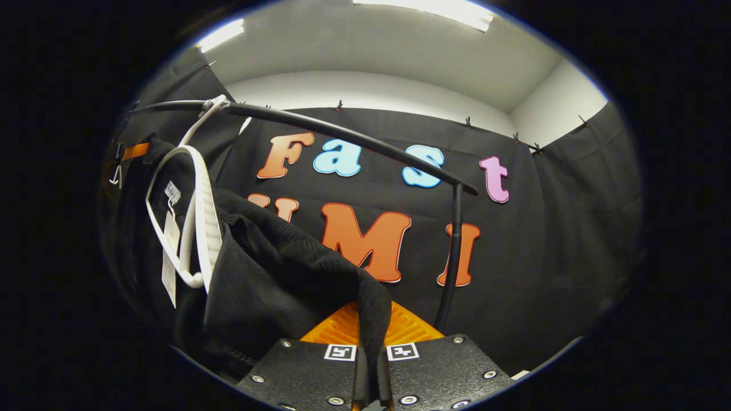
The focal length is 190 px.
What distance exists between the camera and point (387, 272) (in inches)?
27.22

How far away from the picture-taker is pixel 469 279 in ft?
2.086

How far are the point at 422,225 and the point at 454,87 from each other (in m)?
2.024

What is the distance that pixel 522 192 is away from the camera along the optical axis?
26.39 inches

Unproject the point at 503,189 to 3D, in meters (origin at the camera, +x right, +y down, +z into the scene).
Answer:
(0.651, -0.107, 0.690)

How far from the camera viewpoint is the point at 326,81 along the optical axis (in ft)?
4.560

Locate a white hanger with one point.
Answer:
[197,228]

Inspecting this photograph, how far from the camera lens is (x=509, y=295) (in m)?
0.575

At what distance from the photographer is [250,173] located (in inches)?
34.91

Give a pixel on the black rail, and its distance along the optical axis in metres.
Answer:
[342, 134], 0.204 metres

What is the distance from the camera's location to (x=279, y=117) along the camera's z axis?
17.5 cm

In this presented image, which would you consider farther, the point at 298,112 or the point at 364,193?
the point at 298,112

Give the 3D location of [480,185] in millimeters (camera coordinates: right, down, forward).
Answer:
(511, -122, 710)

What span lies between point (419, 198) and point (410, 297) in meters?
0.464

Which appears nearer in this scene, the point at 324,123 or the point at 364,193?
the point at 324,123

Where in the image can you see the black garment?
[274, 268]

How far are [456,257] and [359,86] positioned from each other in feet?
6.400

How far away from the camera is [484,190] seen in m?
0.703

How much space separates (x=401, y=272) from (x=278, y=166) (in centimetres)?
83.0

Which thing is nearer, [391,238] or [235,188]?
[391,238]
